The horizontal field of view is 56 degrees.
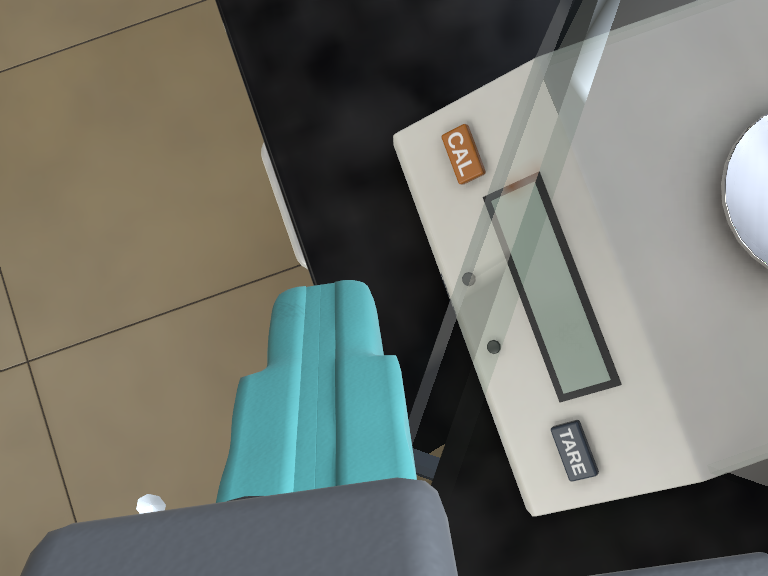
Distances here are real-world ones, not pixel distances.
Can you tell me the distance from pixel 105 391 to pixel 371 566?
51.90 inches

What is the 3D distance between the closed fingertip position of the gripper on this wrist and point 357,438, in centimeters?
5.3

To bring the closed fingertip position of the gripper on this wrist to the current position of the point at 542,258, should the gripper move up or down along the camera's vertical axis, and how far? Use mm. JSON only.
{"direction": "up", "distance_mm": 27}

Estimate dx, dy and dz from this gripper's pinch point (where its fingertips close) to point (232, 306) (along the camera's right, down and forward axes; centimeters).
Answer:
(-25.3, 2.1, 111.5)

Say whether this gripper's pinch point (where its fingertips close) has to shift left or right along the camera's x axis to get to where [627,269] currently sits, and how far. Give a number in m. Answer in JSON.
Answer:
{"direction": "right", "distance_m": 0.134}

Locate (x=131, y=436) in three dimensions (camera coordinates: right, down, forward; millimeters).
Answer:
(-435, 256, 1256)

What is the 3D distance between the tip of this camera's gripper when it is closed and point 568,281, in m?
0.246

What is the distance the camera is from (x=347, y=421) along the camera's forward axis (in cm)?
11.0

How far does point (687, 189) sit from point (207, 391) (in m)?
1.027

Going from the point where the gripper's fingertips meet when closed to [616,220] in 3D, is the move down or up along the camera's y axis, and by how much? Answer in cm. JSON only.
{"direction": "up", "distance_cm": 4.5}

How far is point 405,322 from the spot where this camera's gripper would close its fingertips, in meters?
0.287

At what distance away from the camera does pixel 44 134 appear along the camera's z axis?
4.305 feet

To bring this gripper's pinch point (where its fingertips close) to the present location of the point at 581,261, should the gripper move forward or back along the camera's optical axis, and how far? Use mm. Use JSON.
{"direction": "forward", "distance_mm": 219}

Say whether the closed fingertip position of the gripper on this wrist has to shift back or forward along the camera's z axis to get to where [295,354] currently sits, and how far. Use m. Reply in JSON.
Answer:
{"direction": "back", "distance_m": 0.029}

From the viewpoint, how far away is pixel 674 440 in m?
0.361

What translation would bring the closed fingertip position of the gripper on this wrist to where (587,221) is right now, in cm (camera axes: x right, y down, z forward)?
(11.6, -4.5, 21.6)

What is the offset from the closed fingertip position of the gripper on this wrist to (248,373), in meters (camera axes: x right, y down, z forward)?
(-0.223, 0.137, 1.103)

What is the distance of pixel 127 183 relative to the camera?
4.263 ft

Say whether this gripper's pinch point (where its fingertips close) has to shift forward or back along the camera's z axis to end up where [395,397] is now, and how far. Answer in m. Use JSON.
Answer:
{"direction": "back", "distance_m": 0.044}

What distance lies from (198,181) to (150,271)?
0.591ft
